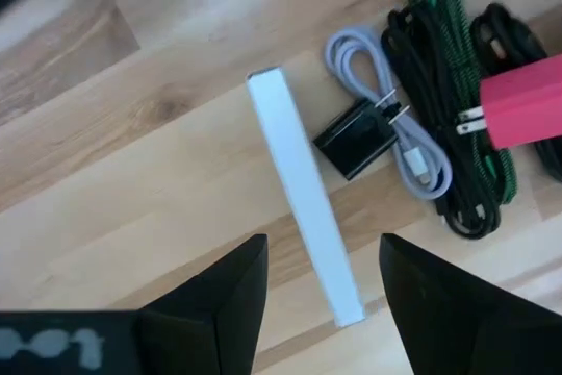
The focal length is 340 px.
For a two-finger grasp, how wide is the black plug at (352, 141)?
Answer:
0.031 m
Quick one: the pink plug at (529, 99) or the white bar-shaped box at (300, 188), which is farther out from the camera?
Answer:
the pink plug
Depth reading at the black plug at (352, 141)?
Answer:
0.186 m
